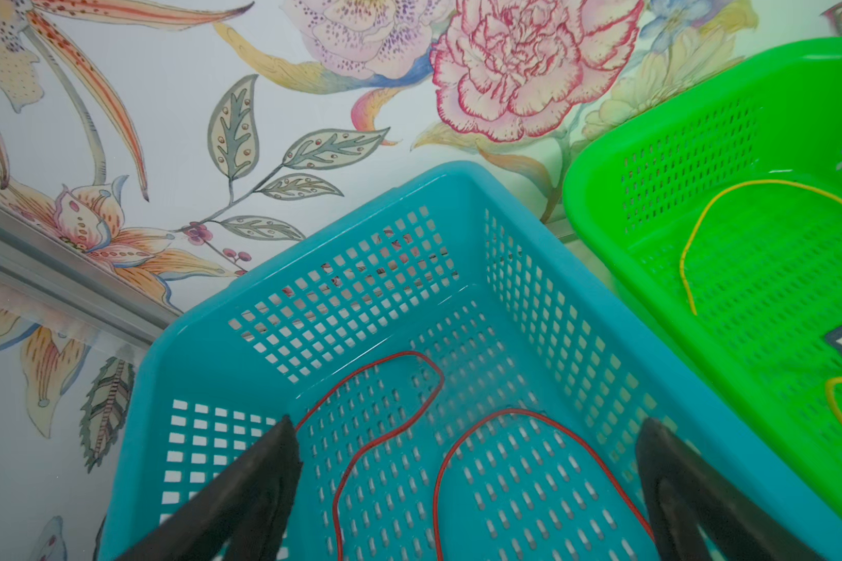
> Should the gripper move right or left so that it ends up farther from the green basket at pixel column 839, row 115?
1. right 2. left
2.
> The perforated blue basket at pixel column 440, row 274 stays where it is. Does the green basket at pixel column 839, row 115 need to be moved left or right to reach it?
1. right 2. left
2.
